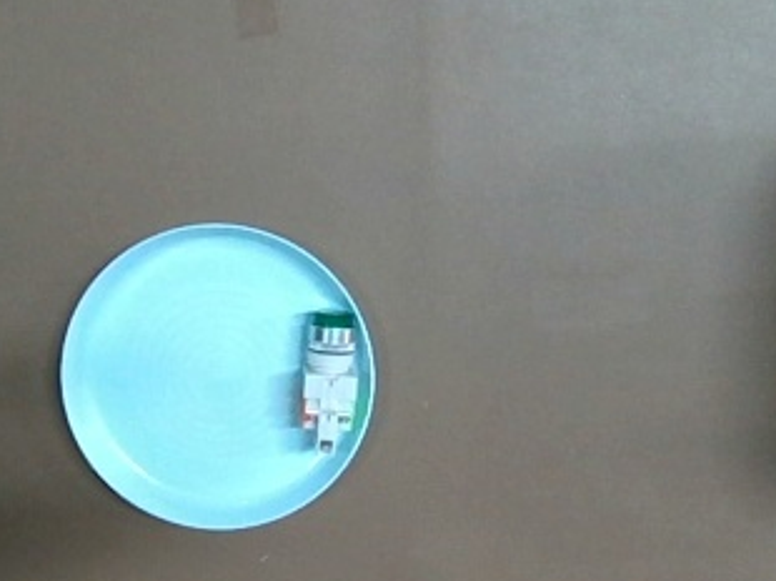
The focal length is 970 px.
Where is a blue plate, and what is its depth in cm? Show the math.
Position in the image: (183, 344)
Opposite edges: (108, 267), (327, 486)
Size in pixels = √((327 - 108)² + (486 - 267)²) = 310 px
True size ≈ 18.5 cm
Depth = focal length × true size / size in pixels = 970 × 18.5 / 310 = 57.9 cm
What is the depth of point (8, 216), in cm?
56.8
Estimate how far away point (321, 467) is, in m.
0.590
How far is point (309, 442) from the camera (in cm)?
59.3
